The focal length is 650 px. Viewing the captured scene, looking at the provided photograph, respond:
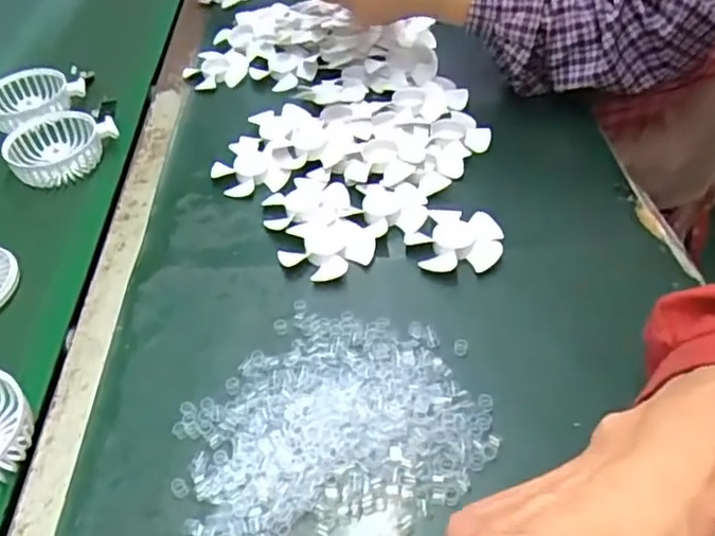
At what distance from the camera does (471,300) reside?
459 mm

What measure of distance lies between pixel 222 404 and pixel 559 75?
0.41 m

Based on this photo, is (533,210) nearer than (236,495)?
No

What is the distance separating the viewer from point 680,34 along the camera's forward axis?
54.4 cm

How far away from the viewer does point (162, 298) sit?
480 millimetres

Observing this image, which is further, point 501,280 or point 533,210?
point 533,210

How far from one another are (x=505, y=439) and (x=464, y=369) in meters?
0.05

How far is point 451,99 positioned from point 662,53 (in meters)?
0.18

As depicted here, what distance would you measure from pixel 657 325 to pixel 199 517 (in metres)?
0.26

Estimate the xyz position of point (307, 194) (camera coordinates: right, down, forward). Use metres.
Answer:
(-0.041, -0.061, 0.538)

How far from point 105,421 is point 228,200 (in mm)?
222

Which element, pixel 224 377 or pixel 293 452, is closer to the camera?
pixel 293 452

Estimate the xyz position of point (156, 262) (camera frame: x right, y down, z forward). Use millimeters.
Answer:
(-158, -5, 503)

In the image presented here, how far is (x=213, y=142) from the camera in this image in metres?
0.60

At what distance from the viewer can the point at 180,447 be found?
1.269 ft

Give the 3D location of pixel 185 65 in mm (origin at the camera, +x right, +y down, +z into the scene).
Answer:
(-192, -227, 720)

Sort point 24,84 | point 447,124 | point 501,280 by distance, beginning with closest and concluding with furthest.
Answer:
point 501,280
point 447,124
point 24,84

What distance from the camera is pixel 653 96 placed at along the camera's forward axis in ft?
2.16

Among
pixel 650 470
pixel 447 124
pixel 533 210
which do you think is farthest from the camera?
pixel 447 124

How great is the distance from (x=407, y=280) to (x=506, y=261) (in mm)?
73

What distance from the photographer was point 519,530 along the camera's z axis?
220 mm

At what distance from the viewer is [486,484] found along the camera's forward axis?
367 mm

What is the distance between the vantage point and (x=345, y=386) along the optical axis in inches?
15.76
